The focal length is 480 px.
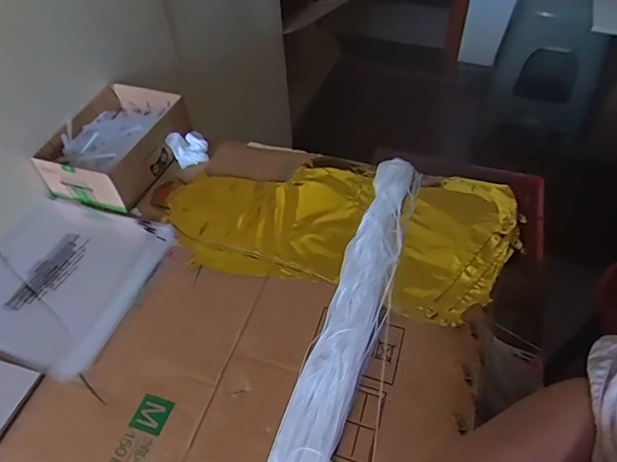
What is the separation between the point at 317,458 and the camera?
1.374 feet

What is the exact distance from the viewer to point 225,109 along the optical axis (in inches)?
48.09

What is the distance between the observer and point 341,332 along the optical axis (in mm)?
493

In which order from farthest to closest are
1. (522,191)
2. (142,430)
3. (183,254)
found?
(522,191), (183,254), (142,430)

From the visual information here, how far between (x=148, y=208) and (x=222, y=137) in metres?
0.652

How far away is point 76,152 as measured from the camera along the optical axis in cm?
68.1

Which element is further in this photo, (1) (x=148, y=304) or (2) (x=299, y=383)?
(1) (x=148, y=304)

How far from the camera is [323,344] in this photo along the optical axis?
1.603 ft

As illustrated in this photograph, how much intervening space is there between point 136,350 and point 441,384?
1.052 feet

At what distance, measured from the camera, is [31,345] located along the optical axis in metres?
0.628

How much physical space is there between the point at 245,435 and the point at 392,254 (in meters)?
0.252

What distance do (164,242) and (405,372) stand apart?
33.3 centimetres

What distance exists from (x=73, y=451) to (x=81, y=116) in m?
0.475

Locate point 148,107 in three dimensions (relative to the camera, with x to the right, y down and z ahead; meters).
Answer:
(-0.245, -0.190, 0.733)

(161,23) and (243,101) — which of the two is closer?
(161,23)

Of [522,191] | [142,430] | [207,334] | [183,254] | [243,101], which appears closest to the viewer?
[142,430]

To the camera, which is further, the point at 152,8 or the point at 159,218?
the point at 152,8

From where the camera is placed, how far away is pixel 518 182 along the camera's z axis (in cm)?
107.3

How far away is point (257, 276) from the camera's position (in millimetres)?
563

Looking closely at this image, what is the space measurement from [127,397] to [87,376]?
0.053 metres

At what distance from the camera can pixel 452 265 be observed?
58.4cm

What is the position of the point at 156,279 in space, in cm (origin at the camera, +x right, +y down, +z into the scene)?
(-18.2, 5.9, 57.3)

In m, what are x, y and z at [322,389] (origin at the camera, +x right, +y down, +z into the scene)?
(0.013, 0.153, 0.460)
